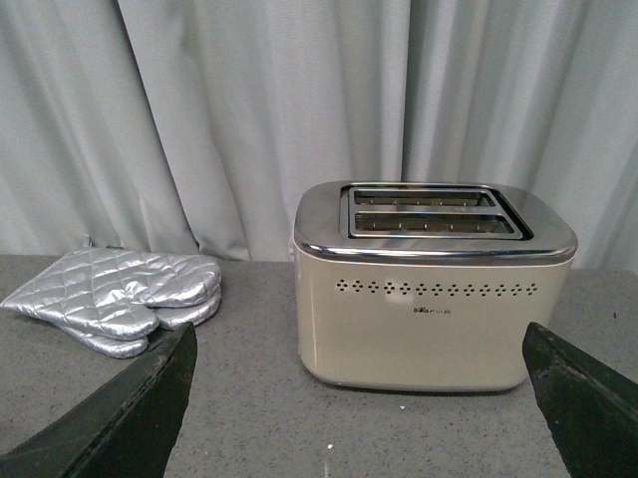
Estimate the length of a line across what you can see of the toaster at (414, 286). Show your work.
Real size ≈ 23.0 cm
Endpoints: (296, 284), (560, 289)
Apparent size = √((560 − 296)² + (289 − 284)²) = 264 px
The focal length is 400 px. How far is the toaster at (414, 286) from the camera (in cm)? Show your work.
Depth = focal length × real size ÷ apparent size = 400 × 23.0 ÷ 264 = 34.8 cm
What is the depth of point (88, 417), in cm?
6.6
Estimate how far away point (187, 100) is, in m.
0.503
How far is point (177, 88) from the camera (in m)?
0.492
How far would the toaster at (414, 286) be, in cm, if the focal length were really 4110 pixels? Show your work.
Depth = focal length × real size ÷ apparent size = 4110 × 23.0 ÷ 264 = 358.1 cm
